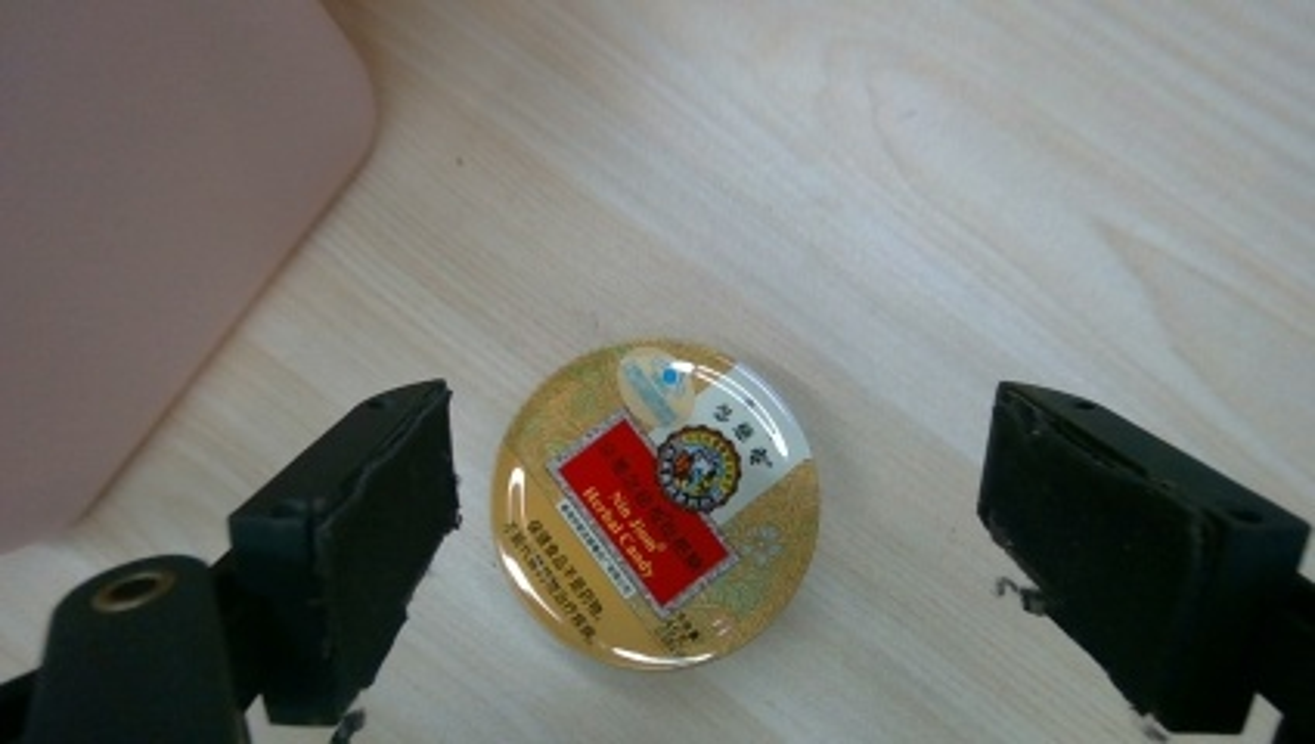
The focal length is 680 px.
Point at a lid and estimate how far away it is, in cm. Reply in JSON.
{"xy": [655, 478], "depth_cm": 14.2}
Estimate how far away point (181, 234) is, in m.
0.134
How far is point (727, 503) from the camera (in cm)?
14.2
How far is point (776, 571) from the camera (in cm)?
14.0
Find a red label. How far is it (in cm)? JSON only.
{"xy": [668, 544], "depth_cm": 14.1}
